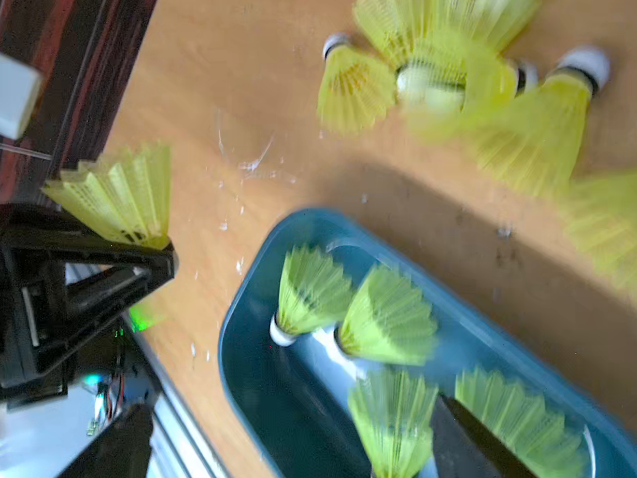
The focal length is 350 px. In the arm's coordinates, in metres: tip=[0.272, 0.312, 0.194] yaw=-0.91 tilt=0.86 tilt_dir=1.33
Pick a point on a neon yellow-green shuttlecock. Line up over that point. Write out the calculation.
Neon yellow-green shuttlecock: at (527, 426)
Going straight down, the gripper lands at: (425, 347)
Gap right in the image ≈ 0.051 m
Gap up in the image ≈ -0.036 m
Image right, in the arm's axes = (cos(yaw), sin(yaw)) = (cos(-0.91), sin(-0.91)) = (0.614, -0.790)
Image up, in the arm's axes = (-sin(yaw), cos(yaw)) = (0.790, 0.614)
Move = gap right * image right + gap up * image up = 0.051 * (0.614, -0.790) + (-0.036) * (0.790, 0.614) = (0.003, -0.062) m
Target = tip + move = (0.272, 0.312) + (0.003, -0.062) = (0.275, 0.250) m
Length of the move = sqrt(0.003^2 + (-0.062)^2) = 0.062 m
Lined up before moving (within 0.02 m)? 0.062 >= 0.02, so no
